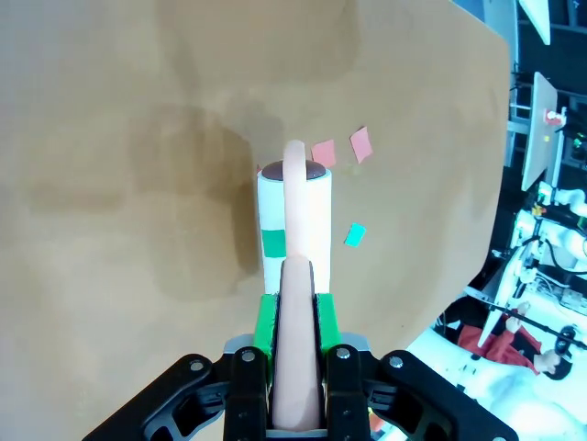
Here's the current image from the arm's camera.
Operator: I want to know how far the scraps at (324, 153) is from the camera.
[A] 27 cm
[B] 59 cm
Robot: A
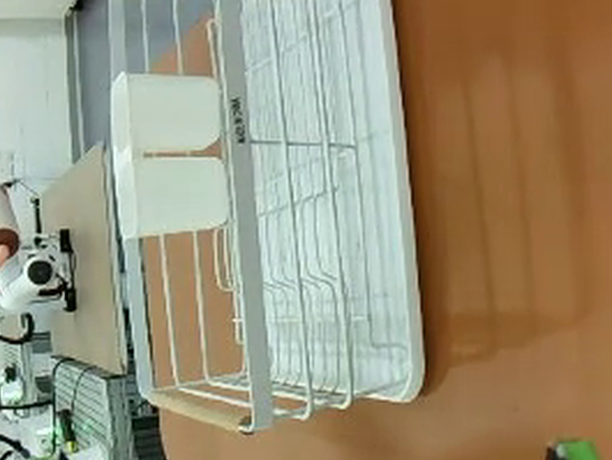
Operator: I want to know how far the surface at (548, 107) is from the camera.
[A] 49 cm
[B] 90 cm
[C] 27 cm
[D] 14 cm
Robot: A
